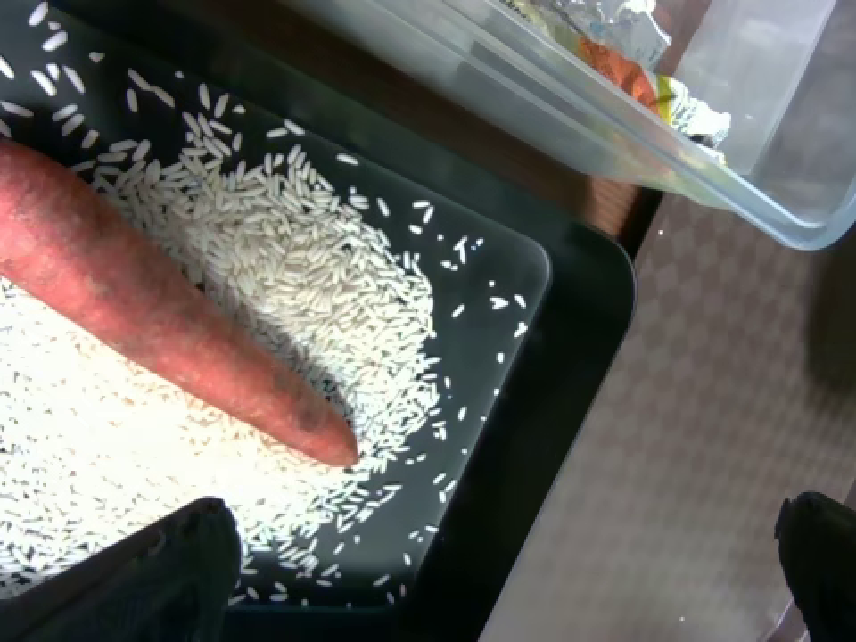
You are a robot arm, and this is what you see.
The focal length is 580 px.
pre-approach gripper alignment for the carrot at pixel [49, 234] (millimetres) ... 101 left, 33 up
fingertip approach distance the carrot (millimetres) ... 53
